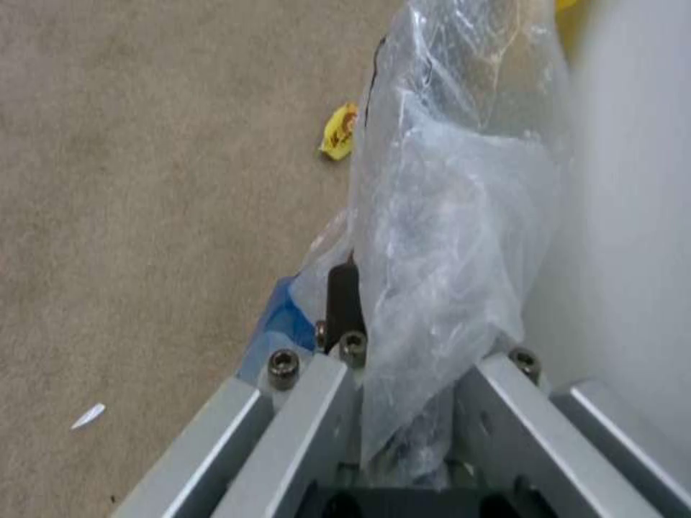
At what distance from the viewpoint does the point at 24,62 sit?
0.489 metres

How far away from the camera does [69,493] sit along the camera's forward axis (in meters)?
0.325

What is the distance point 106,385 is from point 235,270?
6.43 inches

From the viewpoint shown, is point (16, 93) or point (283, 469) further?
point (16, 93)

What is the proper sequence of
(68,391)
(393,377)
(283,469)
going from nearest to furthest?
(283,469)
(393,377)
(68,391)

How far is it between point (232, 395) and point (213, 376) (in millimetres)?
343

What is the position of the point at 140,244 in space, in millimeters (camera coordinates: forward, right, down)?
(428, -251, -16)

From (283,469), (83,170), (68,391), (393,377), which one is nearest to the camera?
(283,469)

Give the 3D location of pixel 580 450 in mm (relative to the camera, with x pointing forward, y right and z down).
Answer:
(66, 45, 27)

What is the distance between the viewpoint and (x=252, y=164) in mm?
509

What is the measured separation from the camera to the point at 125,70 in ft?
1.713

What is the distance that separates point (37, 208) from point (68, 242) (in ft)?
0.179

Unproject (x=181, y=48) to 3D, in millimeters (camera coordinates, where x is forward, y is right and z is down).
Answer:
(562, -264, -260)

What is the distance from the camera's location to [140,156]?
0.475m

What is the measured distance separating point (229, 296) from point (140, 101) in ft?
0.896

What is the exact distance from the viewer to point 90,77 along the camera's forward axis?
504 mm

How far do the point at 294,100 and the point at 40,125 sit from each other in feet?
1.142

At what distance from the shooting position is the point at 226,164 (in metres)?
0.499

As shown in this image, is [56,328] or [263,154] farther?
[263,154]

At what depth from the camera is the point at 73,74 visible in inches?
19.67

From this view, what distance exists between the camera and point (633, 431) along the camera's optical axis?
0.069 metres

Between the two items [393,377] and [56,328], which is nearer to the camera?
[393,377]

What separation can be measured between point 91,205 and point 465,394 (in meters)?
0.495
